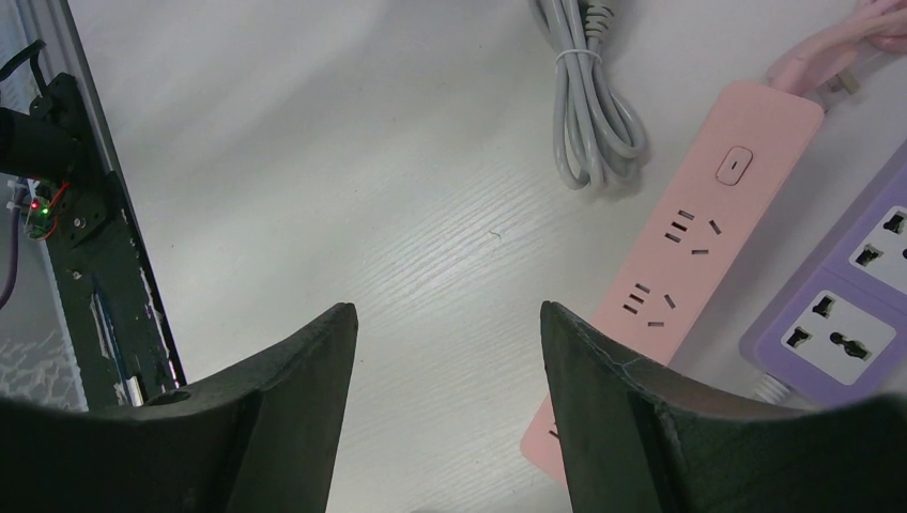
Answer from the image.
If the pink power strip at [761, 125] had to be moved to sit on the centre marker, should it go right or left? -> Left.
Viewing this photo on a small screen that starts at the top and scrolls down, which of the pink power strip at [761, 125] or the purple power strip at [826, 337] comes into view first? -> The pink power strip.
